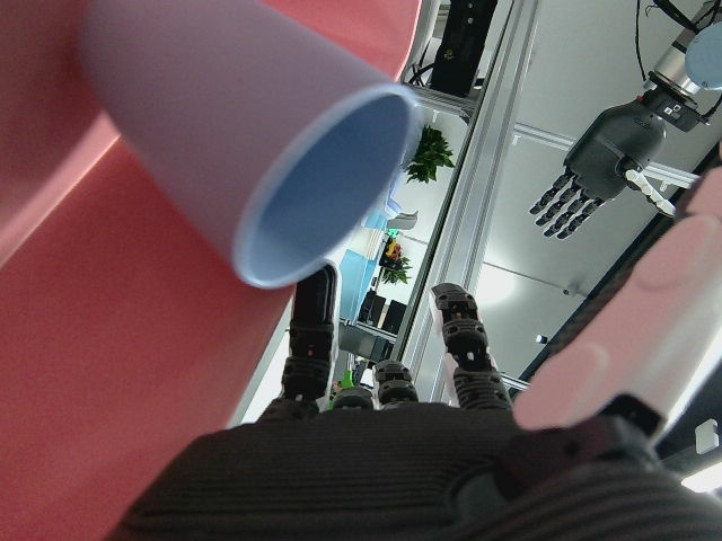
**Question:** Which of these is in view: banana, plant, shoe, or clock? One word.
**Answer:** Plant

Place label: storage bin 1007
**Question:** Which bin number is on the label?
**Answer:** Bin 1007

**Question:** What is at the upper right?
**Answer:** It is a black robotic hand with a pale thumb.

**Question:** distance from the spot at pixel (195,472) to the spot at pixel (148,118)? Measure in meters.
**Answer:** 0.07

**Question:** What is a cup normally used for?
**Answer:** A cup is normally used for holding drinks.

